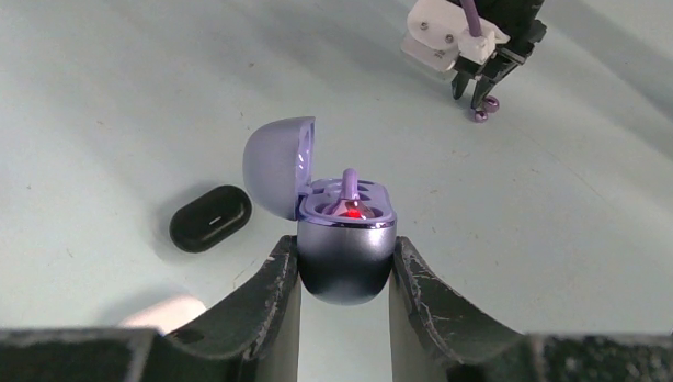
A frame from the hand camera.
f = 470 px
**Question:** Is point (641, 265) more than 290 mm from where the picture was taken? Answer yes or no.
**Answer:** Yes

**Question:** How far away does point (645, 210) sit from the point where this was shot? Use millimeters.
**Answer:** About 458 mm from the camera.

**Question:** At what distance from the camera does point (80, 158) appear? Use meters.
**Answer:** About 0.401 m.

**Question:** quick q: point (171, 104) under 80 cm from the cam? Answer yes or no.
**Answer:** Yes

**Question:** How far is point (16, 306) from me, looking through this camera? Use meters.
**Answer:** 0.351 m, roughly.

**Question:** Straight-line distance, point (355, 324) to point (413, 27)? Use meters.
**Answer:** 0.228 m or so.

